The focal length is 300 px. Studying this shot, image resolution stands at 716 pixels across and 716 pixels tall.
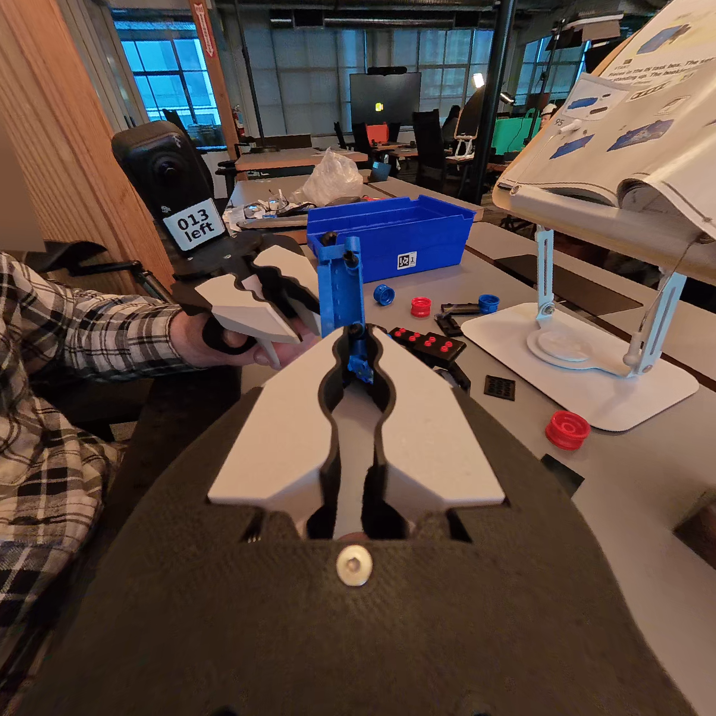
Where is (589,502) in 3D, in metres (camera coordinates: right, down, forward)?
(0.183, 0.115, 0.238)

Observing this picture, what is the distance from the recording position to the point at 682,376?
338mm

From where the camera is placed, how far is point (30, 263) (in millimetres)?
501

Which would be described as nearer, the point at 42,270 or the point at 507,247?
the point at 42,270

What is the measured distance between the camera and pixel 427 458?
0.072 m

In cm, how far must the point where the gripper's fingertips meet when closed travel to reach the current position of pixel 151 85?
726.5

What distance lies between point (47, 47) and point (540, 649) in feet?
2.778

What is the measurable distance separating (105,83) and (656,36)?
554.9 cm

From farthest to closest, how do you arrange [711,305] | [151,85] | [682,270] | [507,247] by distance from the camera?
1. [151,85]
2. [711,305]
3. [507,247]
4. [682,270]

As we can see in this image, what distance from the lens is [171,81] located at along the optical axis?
490.9 centimetres

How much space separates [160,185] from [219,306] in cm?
10.3

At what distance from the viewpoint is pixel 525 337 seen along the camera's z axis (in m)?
0.413

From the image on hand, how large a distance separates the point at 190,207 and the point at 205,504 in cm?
23.5

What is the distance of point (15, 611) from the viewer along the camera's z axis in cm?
16.9

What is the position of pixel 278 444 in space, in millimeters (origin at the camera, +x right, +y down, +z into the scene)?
(-20, 22, 75)

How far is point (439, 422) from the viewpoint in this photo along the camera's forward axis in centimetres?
8.2

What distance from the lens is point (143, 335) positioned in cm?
31.8

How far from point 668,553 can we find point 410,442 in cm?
26.8

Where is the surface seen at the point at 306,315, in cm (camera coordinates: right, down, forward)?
(-3.8, -3.1, 21.9)

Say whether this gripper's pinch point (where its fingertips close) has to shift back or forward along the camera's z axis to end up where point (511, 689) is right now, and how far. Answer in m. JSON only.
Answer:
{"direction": "back", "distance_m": 0.114}

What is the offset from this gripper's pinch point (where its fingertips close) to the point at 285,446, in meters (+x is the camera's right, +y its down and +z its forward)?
(-0.018, 0.037, -0.078)

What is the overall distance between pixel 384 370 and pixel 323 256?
71mm

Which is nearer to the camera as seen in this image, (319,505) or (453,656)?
(453,656)

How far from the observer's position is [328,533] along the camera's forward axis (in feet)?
0.750

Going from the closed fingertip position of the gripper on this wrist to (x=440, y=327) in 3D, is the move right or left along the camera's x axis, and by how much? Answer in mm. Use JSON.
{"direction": "right", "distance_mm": 122}

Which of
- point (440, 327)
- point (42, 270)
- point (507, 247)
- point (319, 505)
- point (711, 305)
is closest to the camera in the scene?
point (319, 505)

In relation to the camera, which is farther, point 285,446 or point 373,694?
point 285,446
